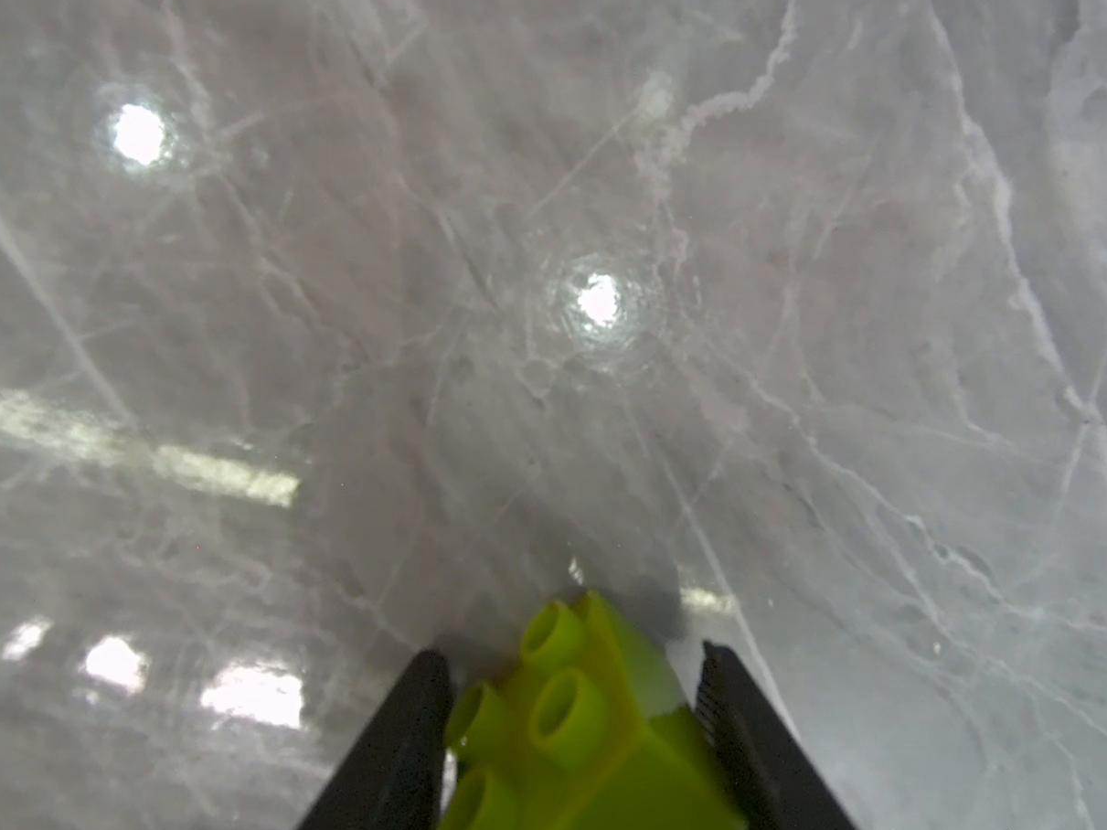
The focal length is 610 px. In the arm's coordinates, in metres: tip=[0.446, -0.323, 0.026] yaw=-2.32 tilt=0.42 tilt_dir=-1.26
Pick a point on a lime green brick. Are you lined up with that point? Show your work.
Lime green brick: at (588, 803)
Going straight down, the gripper lands at: (578, 682)
Offset right in the picture ~ -0.004 m
Offset up in the picture ~ 0.001 m
Picture right, in the arm's axes = (cos(yaw), sin(yaw)) = (cos(-2.32), sin(-2.32)) = (-0.681, -0.732)
Picture up, in the arm's axes = (-sin(yaw), cos(yaw)) = (0.732, -0.681)
Move = offset right * picture right + offset up * picture up = -0.004 * (-0.681, -0.732) + 0.001 * (0.732, -0.681) = (0.003, 0.002) m
Goal = tip + move = (0.446, -0.323) + (0.003, 0.002) = (0.449, -0.321) m
Length of the move = sqrt(0.003**2 + 0.002**2) = 0.004 m
Lined up (within 0.02 m)? 0.004 < 0.02, so yes
